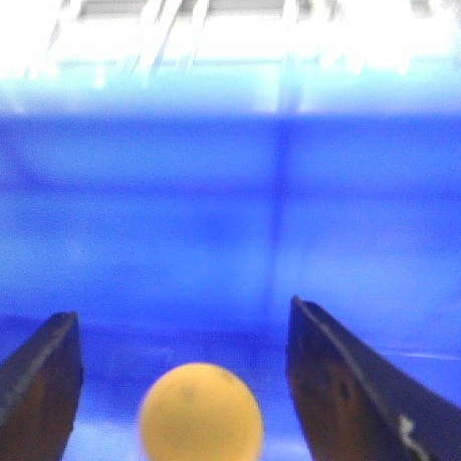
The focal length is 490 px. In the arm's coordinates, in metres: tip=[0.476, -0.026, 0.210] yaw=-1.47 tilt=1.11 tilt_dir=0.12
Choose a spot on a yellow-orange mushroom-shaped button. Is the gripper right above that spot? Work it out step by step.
Yellow-orange mushroom-shaped button: at (200, 415)
Where the gripper would land: (194, 433)
Gap right in the picture ≈ 0.002 m
Gap up in the picture ≈ 0.005 m
Picture right, in the arm's axes = (cos(yaw), sin(yaw)) = (cos(-1.47), sin(-1.47)) = (0.101, -0.995)
Picture up, in the arm's axes = (-sin(yaw), cos(yaw)) = (0.995, 0.101)
Move = gap right × picture right + gap up × picture up = 0.002 × (0.101, -0.995) + 0.005 × (0.995, 0.101) = (0.005, -0.001) m
New position = tip + move = (0.476, -0.026) + (0.005, -0.001) = (0.481, -0.027) m
Distance to move = √(0.005² + (-0.001)²) = 0.005 m
Lined up (within 0.02 m)? 0.005 < 0.02, so yes
